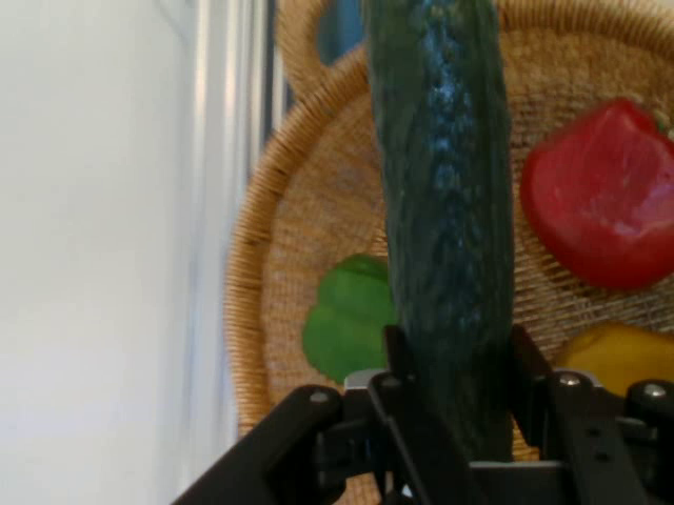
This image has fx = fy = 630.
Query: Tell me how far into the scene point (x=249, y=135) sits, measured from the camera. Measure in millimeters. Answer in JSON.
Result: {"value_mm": 475}
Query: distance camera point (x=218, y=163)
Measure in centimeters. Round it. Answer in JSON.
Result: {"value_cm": 49}
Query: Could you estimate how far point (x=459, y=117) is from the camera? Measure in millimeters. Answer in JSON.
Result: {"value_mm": 146}
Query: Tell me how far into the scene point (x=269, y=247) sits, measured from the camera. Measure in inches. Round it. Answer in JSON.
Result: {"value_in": 14}
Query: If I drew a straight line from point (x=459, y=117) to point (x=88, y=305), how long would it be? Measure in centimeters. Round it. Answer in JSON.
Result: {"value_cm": 37}
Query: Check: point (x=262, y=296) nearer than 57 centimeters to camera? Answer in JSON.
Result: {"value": true}
